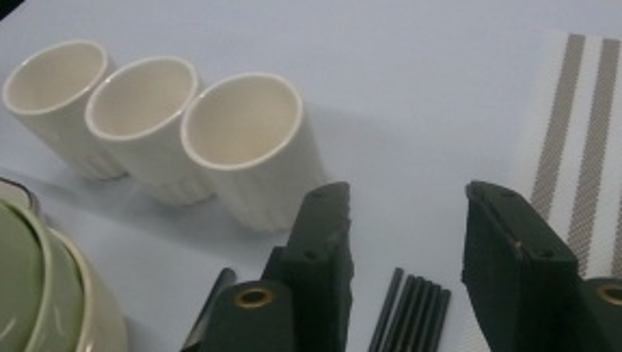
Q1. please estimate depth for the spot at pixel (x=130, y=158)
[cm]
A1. 26.0 cm

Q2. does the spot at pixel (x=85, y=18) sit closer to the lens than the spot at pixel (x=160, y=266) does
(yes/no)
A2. No

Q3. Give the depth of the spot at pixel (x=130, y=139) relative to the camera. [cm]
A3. 24.6 cm

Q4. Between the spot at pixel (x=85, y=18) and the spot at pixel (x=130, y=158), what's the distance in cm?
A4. 26.9 cm

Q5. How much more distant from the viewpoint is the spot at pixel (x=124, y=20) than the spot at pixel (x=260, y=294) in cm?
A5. 37.5 cm

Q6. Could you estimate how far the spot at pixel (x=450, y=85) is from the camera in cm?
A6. 31.0 cm

